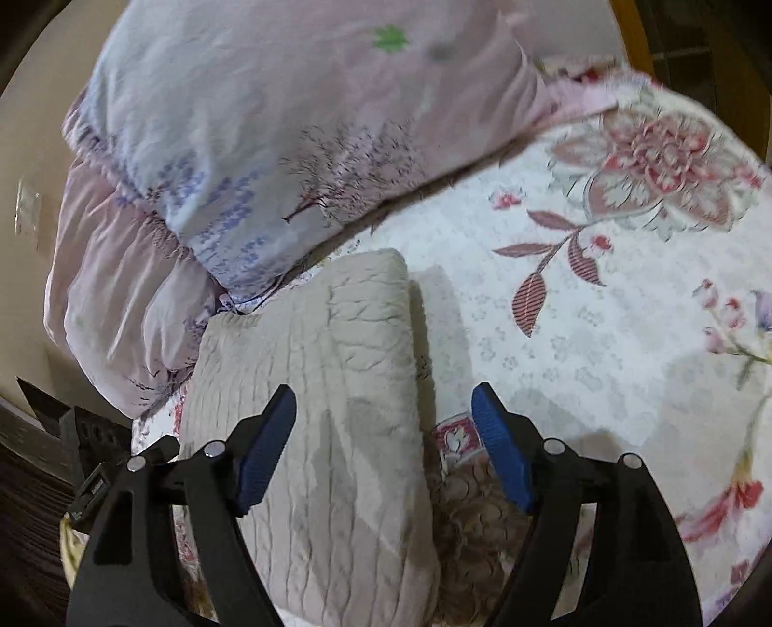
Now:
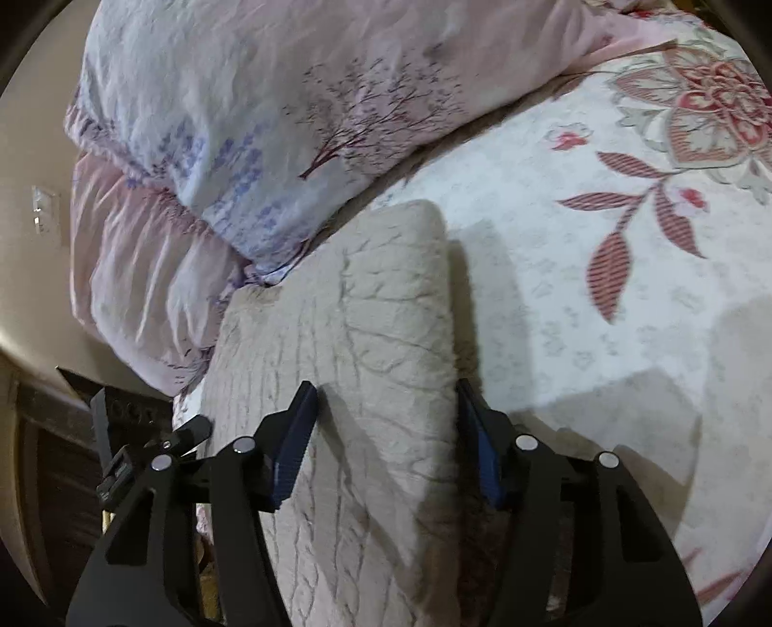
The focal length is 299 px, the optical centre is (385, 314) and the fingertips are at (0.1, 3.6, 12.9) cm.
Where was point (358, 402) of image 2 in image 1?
[345, 397]
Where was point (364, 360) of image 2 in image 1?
[349, 363]
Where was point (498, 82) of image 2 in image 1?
[456, 151]
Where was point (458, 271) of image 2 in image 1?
[415, 303]
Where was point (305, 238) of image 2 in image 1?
[280, 273]
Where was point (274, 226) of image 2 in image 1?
[255, 260]
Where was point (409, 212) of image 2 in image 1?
[381, 258]
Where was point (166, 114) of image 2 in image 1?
[172, 143]
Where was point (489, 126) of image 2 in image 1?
[445, 187]
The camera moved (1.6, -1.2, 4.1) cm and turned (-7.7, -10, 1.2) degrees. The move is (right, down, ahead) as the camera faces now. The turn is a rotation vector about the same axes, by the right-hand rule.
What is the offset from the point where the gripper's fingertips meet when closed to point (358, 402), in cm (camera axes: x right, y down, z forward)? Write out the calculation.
Same point in image 1: (345, 397)
Lens distortion: small
With the camera's turn undone = (345, 397) rotated by (7.7, 10, -1.2) degrees = (399, 355)
Shift in y = 355 - 402 = -47 px
Pixels from centre = 355 - 314 = 41 px
Depth = (focal length × move down - pixels from centre × move ahead) / shift = (299 × (-1.2) - 41 × 4.1) / (-47) = (-358.8 - 168.1) / (-47) = -526.9 / (-47) = 11.2 cm
Right of the camera = (x - centre x) × depth / focal length = (358 - 385) × 11.2 / 299 = -1.0 cm
Down from the camera = (y - centre y) × depth / focal length = (402 - 314) × 11.2 / 299 = 3.3 cm
Offset = (right, down, depth) - fingertips = (-1.0, 3.3, 11.2) - (0.1, 3.6, 12.9) = (-1.1, -0.3, -1.7) cm
Between the fingers? yes
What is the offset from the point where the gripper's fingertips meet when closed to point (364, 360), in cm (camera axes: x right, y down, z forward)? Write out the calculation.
Same point in image 1: (349, 363)
Lens distortion: small
With the camera's turn undone = (349, 363) rotated by (7.7, 10, -1.2) degrees = (402, 322)
Shift in x = 402 - 364 = 38 px
Pixels from centre = 402 - 385 = 17 px
Depth = (focal length × move right - pixels from centre × move ahead) / shift = (299 × 1.6 - 17 × 4.1) / 38 = (478.4 - 69.7) / 38 = 408.7 / 38 = 10.8 cm
Right of the camera = (x - centre x) × depth / focal length = (364 - 385) × 10.8 / 299 = -0.8 cm
Down from the camera = (y - centre y) × depth / focal length = (360 - 314) × 10.8 / 299 = 1.7 cm
Offset = (right, down, depth) - fingertips = (-0.8, 1.7, 10.8) - (0.1, 3.6, 12.9) = (-0.9, -1.9, -2.1) cm
Between the fingers? no
